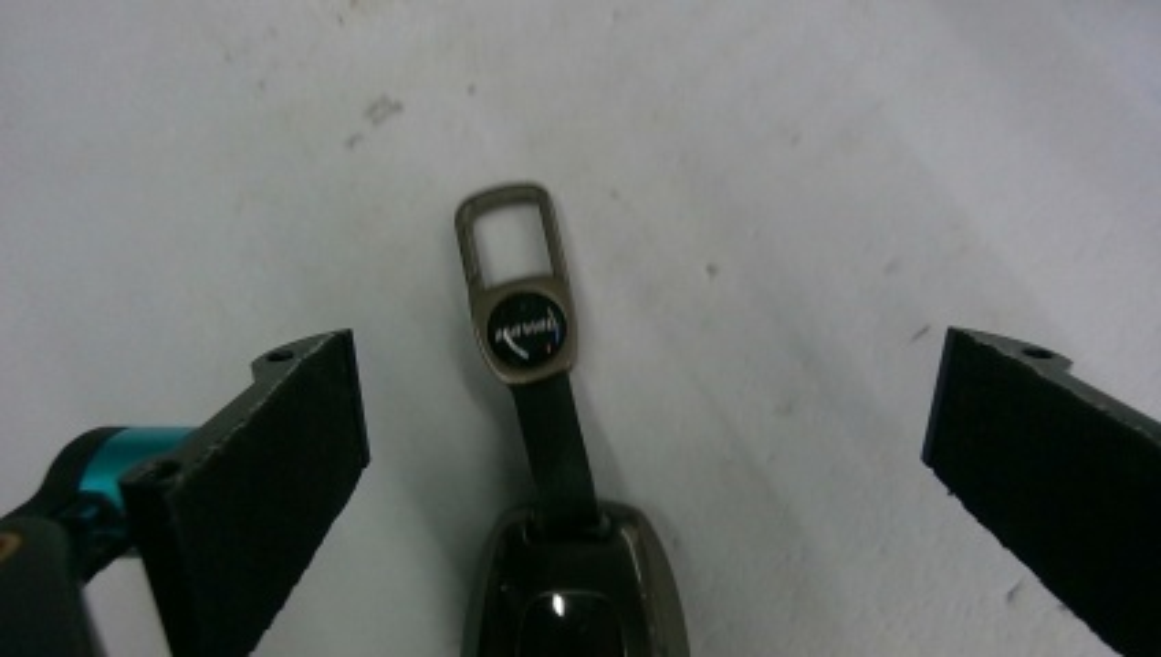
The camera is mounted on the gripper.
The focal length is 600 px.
Question: If this picture were rotated 90 degrees counterclockwise, which of the dark grey key fob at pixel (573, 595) or the round black badge would be further left?
Answer: the round black badge

Question: In a top-to-bottom list of what's in the photo, would the round black badge be placed ahead of the dark grey key fob?
Answer: yes

